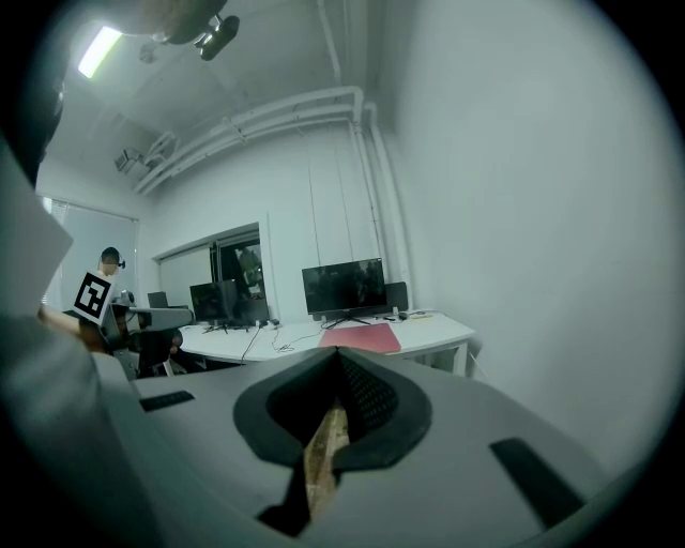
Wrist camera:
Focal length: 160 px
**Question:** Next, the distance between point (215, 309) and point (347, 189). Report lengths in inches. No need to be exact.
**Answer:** approx. 69 inches

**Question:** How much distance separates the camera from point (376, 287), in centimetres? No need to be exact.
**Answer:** approx. 120 centimetres

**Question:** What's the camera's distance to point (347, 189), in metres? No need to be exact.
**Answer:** approx. 1.49 metres

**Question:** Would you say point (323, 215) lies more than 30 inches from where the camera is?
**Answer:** yes

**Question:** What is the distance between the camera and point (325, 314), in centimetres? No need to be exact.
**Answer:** approx. 134 centimetres

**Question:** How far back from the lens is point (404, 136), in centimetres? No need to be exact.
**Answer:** approx. 132 centimetres

